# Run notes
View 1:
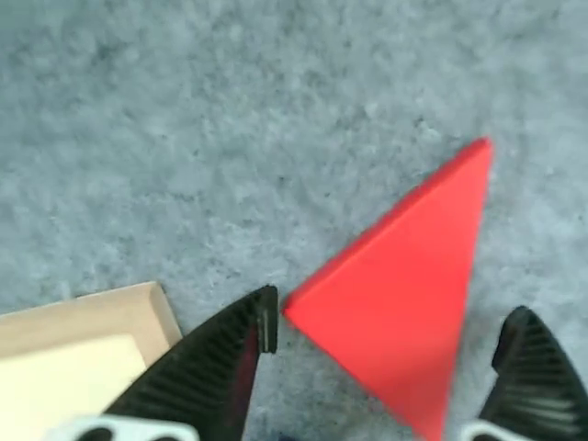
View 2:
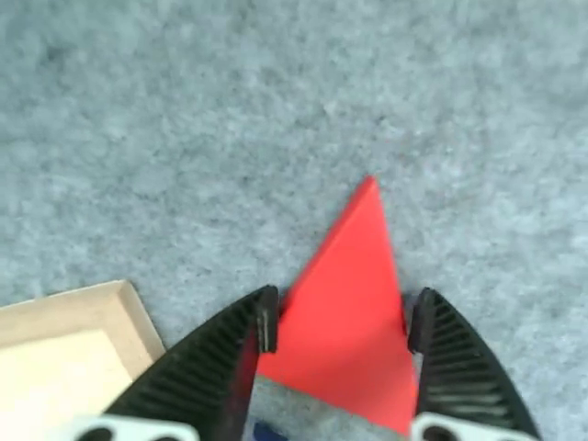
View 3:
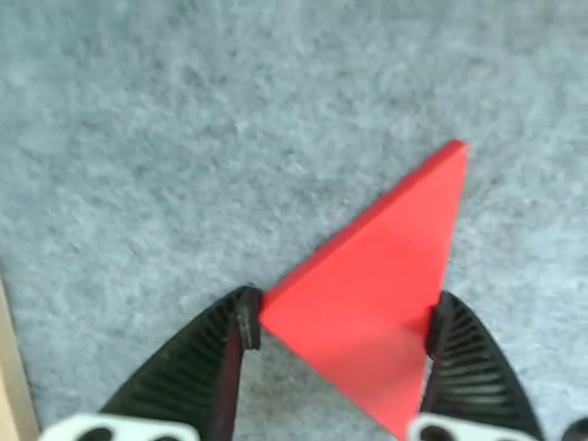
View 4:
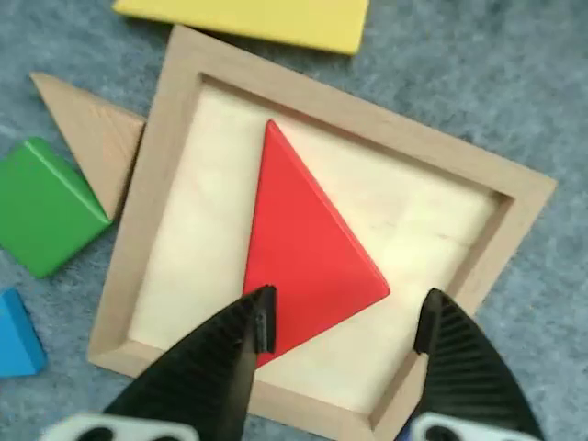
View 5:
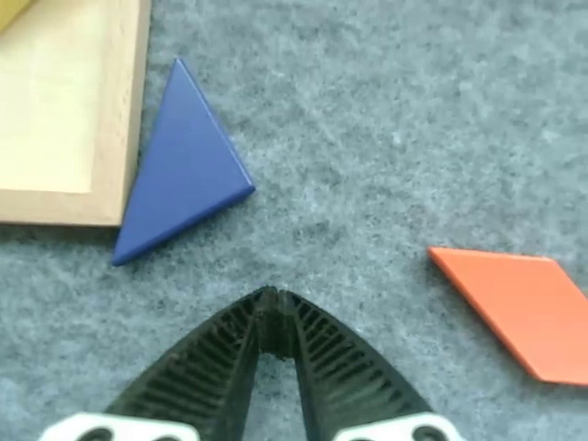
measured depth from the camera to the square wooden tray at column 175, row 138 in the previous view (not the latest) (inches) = 4.9
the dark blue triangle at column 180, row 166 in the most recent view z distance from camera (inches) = 4.9
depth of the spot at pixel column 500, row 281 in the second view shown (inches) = 4.8
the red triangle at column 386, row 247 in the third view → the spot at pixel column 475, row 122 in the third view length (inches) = 1.4
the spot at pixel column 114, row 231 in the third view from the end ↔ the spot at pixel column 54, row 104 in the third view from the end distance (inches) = 1.4
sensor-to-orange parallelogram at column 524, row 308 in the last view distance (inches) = 4.8
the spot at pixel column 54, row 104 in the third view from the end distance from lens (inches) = 3.9
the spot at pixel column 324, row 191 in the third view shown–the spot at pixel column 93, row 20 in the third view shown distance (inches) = 2.6
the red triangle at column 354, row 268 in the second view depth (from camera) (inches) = 4.4
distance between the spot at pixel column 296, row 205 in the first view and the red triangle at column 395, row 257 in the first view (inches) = 1.2
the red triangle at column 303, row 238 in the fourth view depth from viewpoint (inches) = 5.2
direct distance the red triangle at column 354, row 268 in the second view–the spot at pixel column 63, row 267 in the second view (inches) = 3.3
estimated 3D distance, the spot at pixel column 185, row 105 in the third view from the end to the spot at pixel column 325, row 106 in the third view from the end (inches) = 1.3
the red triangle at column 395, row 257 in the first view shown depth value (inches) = 4.3
